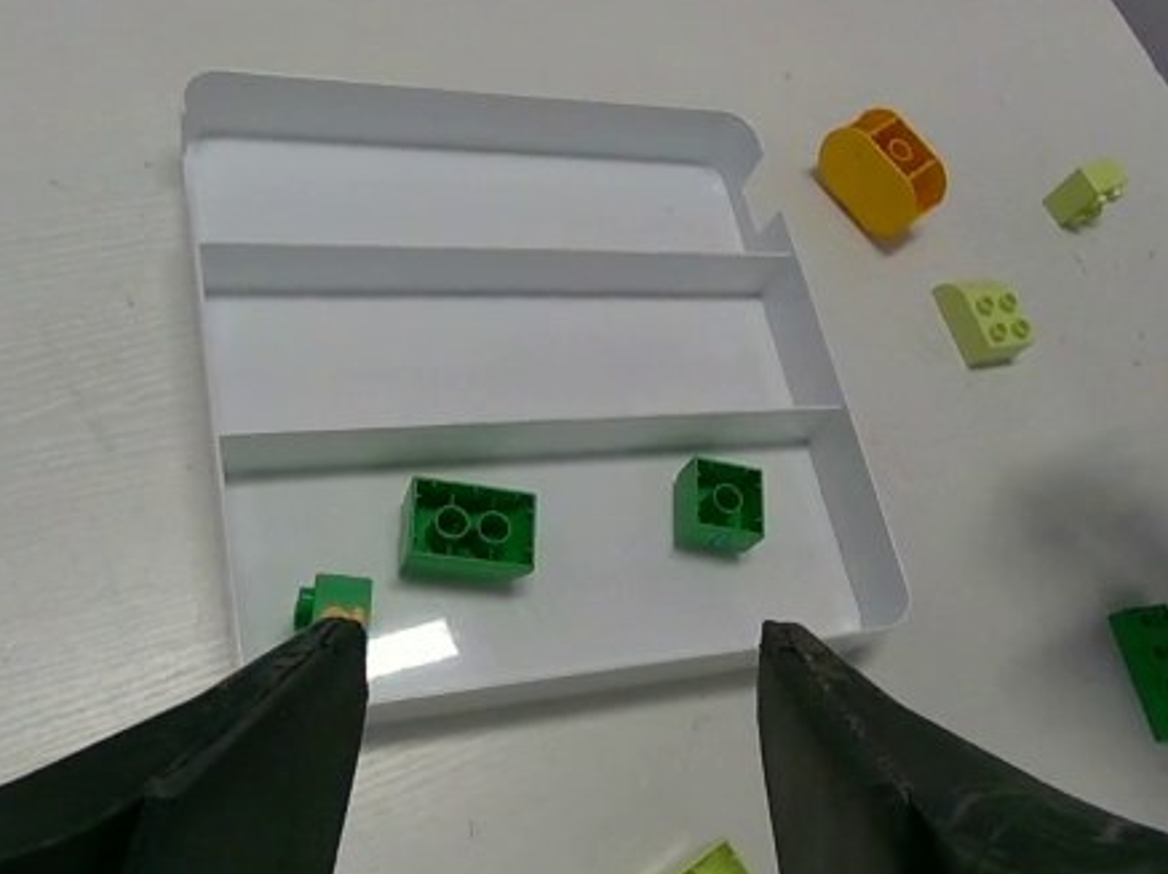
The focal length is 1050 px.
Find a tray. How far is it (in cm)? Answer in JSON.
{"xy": [463, 287], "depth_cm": 45.4}
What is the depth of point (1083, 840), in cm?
7.1
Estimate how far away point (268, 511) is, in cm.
38.9
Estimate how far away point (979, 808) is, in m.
0.081
